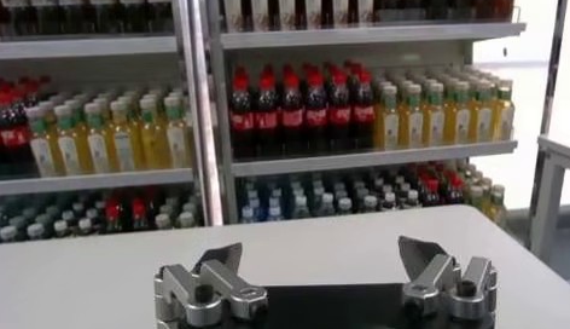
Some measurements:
The estimated depth of point (295,148) from the camera is 118 centimetres.
The estimated depth of point (399,46) from the camera is 144 centimetres.
The estimated depth of point (460,28) from the camera is 110 centimetres.
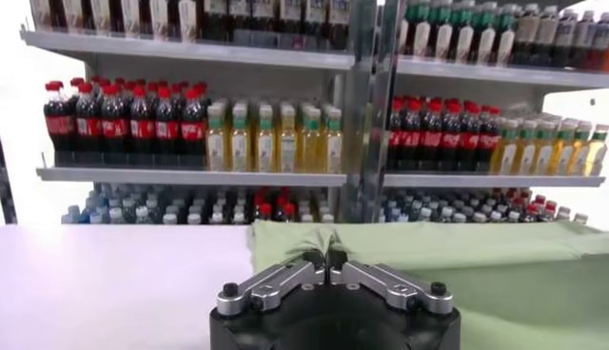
The estimated depth of point (469,139) from the camera is 104 centimetres.
The estimated depth of point (496,123) from the camera is 105 centimetres.
The estimated depth of point (149,112) from the camera is 89 centimetres.
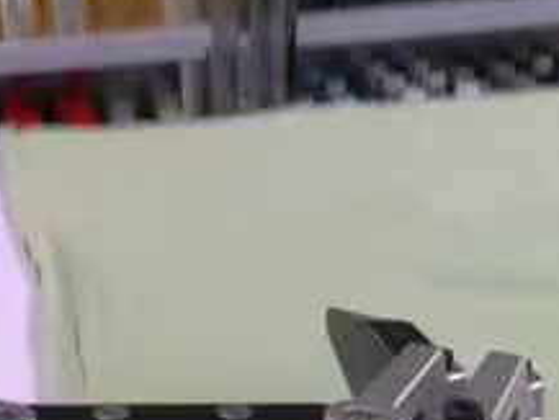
The estimated depth of point (289,251) from the camera is 47 centimetres.
The estimated depth of point (70,251) from the camera is 46 centimetres.
The estimated depth of point (511,202) from the camera is 53 centimetres.
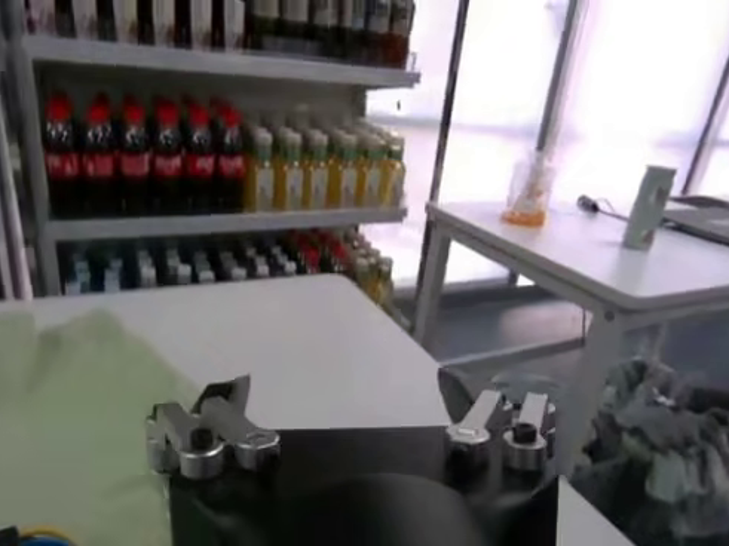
The estimated depth of point (270,260) from the camera is 134 centimetres.
The estimated depth of point (52,180) from the camera is 97 centimetres.
The estimated depth of point (432,49) from the camera is 181 centimetres.
